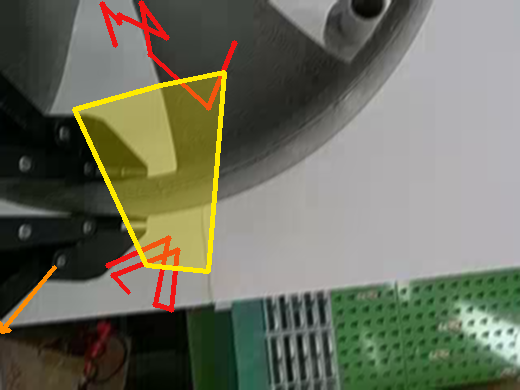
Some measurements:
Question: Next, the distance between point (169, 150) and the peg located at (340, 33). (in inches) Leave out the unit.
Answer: 9.5

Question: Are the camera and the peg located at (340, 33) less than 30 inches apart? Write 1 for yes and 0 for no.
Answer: 1

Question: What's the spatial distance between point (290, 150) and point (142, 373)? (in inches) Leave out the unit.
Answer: 55.7

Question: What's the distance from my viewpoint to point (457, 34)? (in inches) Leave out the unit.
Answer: 17.3

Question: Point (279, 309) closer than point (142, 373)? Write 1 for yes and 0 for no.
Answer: 1

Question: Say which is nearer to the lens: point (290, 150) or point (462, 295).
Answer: point (290, 150)

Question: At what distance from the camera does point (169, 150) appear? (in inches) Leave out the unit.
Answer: 17.6

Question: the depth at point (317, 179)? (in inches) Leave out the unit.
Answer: 17.1

